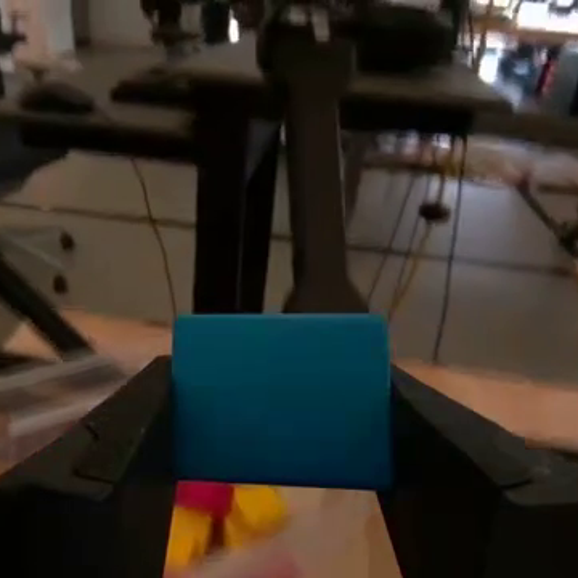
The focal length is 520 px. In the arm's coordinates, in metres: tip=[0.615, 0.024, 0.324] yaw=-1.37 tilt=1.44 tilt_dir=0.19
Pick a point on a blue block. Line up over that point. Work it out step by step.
Blue block: at (283, 382)
Spot straight below the gripper: below the picture
Offset right in the picture ~ 0.000 m
Offset up in the picture ~ -0.016 m, after correcting for the viewing angle (in raw pixels, the point is above the landing spot)
Picture right, in the arm's axes = (cos(yaw), sin(yaw)) = (cos(-1.37), sin(-1.37)) = (0.199, -0.980)
Picture up, in the arm's axes = (-sin(yaw), cos(yaw)) = (0.980, 0.199)
Move = offset right * picture right + offset up * picture up = 0.000 * (0.199, -0.980) + (-0.016) * (0.980, 0.199) = (-0.016, -0.003) m
Goal = tip + move = (0.615, 0.024) + (-0.016, -0.003) = (0.599, 0.021) m
Length of the move = sqrt((-0.016)**2 + (-0.003)**2) = 0.016 m
Lined up before moving (within 0.02 m)? 0.016 < 0.02, so yes
